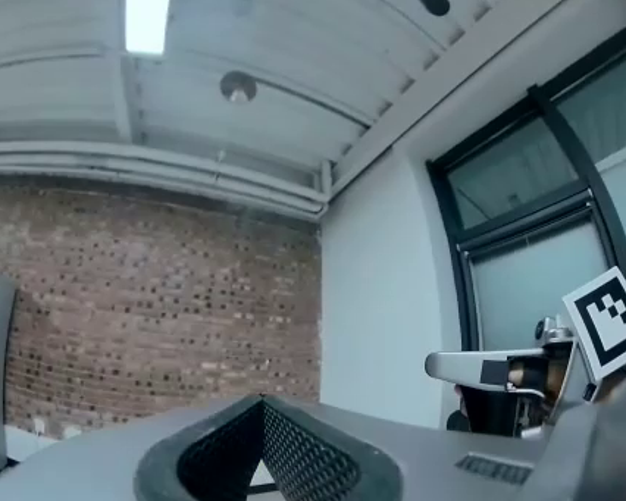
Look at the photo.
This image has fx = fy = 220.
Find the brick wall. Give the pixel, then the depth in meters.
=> <153, 303>, 1.24 meters
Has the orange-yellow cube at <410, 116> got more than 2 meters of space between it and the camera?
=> No orange-yellow cube visible.
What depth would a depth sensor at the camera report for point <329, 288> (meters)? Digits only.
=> 1.94
